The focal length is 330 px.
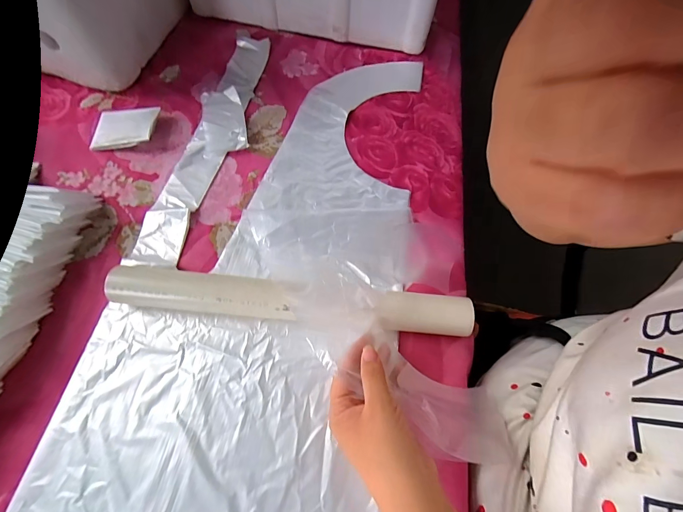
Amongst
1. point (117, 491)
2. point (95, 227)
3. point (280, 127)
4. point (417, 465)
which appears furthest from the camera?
point (280, 127)

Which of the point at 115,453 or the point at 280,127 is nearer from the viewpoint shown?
the point at 115,453

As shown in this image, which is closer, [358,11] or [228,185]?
[228,185]

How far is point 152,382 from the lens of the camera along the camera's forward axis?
31.5 centimetres

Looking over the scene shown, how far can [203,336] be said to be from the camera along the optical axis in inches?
13.21

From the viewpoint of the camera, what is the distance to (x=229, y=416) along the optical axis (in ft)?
1.005

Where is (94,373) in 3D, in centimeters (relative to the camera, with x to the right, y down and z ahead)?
(-23.6, 11.3, 31.4)

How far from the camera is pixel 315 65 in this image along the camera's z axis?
513 millimetres

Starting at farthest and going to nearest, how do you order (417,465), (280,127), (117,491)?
(280,127), (117,491), (417,465)

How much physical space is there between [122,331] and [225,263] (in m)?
0.119

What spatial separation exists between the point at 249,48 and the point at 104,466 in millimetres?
561

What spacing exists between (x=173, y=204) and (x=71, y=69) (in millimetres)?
249

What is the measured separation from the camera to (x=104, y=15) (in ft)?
1.362

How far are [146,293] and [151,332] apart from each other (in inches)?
1.65

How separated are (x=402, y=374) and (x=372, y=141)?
1.035ft

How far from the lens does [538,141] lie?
8.8 cm

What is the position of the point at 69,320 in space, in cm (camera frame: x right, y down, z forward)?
(-28.1, 6.6, 33.9)

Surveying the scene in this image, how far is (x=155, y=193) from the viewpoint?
40.5 cm

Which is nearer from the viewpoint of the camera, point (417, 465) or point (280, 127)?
point (417, 465)

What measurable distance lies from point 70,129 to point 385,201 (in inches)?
16.82

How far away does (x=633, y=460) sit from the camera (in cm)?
16.5

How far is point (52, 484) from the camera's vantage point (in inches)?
10.83

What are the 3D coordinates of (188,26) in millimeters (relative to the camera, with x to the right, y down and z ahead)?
(-248, -372, 531)
